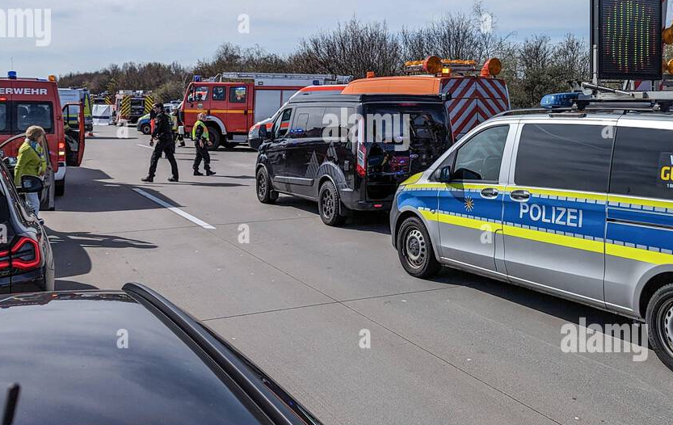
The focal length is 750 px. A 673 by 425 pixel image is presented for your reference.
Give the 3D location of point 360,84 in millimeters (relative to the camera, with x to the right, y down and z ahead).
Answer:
(591, -3110, 17945)

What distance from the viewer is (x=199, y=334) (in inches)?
105

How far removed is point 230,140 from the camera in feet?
95.5

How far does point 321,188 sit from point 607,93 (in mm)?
5689

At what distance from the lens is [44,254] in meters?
5.15

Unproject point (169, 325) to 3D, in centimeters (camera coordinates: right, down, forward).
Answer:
(-59, 40, 272)

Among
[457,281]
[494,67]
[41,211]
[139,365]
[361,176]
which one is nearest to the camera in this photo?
[139,365]

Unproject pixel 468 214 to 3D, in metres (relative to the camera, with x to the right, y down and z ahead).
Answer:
(1.30, 0.02, 7.30)

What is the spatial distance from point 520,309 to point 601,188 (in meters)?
1.66

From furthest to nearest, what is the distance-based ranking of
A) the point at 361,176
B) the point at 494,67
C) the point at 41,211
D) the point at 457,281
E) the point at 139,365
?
the point at 494,67 → the point at 41,211 → the point at 361,176 → the point at 457,281 → the point at 139,365

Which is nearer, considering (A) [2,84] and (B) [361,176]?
(B) [361,176]

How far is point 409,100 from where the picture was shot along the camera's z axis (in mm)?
11180

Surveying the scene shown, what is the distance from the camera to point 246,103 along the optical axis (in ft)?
93.2

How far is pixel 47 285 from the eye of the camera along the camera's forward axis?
5.17 meters

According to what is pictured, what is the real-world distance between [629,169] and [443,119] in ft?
19.7

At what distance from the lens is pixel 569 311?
6.93 metres

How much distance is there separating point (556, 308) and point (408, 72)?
41.3ft

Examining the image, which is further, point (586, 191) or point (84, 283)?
point (84, 283)

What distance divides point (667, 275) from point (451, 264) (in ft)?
8.74

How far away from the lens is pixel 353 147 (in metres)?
11.0

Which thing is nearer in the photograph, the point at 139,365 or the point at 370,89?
the point at 139,365

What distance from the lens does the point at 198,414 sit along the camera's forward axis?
208cm

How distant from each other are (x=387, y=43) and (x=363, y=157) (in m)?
28.5
